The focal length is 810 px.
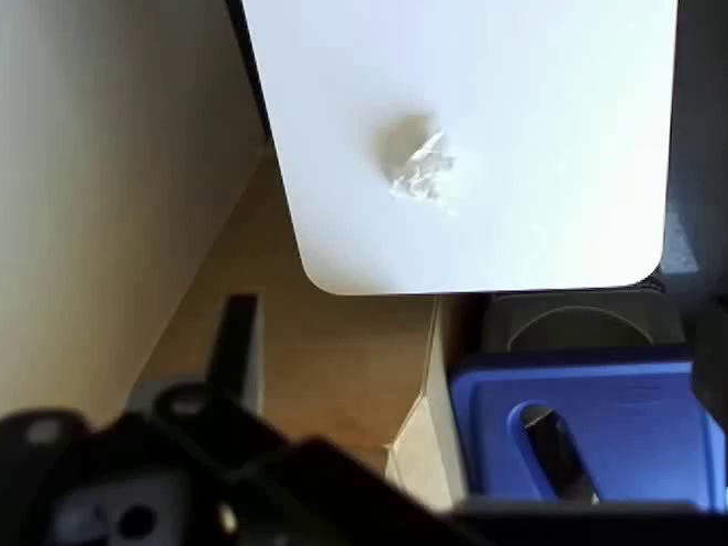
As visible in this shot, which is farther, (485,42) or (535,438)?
(535,438)

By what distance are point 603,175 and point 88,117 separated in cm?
52.5

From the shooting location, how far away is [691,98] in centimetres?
134.9

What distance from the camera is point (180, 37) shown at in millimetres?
1049

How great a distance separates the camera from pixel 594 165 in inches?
29.09

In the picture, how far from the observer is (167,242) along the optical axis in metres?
0.996

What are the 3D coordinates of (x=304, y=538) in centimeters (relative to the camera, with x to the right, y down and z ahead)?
(-0.6, 2.8, 8.6)

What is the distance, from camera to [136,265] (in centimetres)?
92.5

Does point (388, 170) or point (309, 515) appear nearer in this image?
point (309, 515)

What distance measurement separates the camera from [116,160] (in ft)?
2.914

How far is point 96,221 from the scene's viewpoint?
848 millimetres

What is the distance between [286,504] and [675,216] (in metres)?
1.521

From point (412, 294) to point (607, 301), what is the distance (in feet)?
0.714

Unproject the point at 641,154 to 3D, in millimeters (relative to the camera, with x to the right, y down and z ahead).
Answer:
(246, -106, 726)

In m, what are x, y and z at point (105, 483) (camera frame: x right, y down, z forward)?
(-0.035, 0.029, 0.109)

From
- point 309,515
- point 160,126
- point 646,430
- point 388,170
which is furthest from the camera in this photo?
point 160,126

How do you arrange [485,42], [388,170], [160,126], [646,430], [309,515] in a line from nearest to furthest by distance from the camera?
[309,515] < [485,42] < [388,170] < [646,430] < [160,126]

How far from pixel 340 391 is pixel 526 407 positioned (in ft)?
0.668

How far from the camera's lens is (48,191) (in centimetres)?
77.0

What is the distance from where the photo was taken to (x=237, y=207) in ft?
3.854

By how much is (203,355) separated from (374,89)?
36.8cm

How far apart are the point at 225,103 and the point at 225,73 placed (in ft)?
0.155

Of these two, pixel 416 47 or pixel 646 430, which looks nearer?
pixel 416 47
